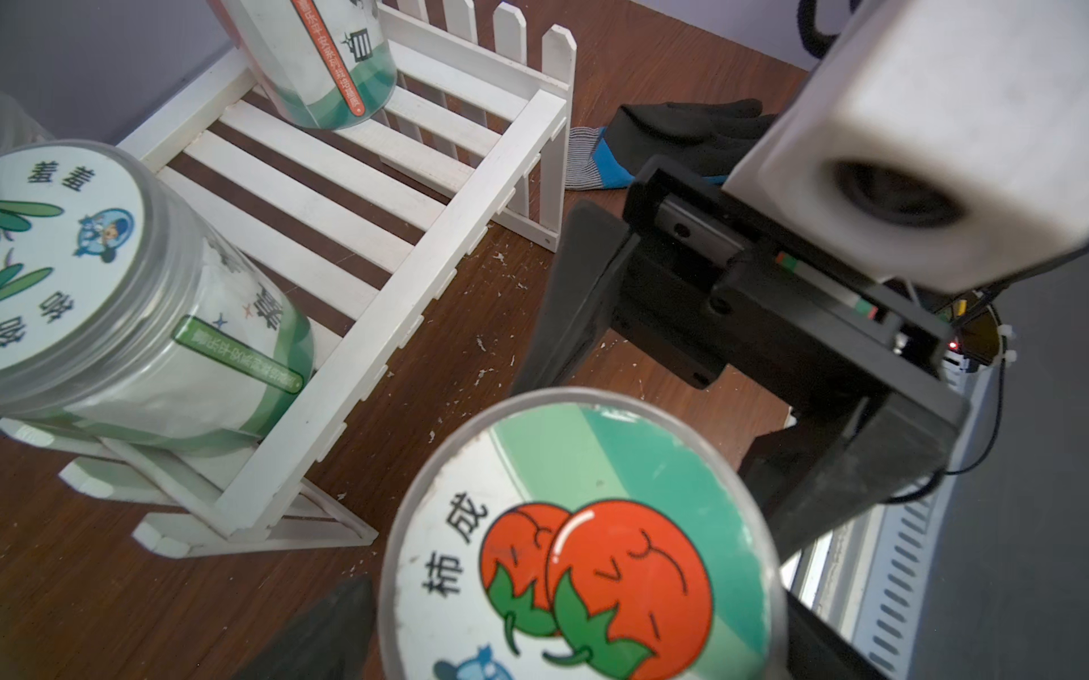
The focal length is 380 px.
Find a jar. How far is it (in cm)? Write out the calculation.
Pixel: (156, 345)
Edge pixels: (156, 179), (156, 446)
Size in pixels = 446 - 179 = 267 px
True size ≈ 8.8 cm
Depth = focal length × true size / size in pixels = 380 × 8.8 / 267 = 12.5 cm
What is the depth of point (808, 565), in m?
0.289
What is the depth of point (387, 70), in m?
0.243
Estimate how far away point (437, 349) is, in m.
0.336
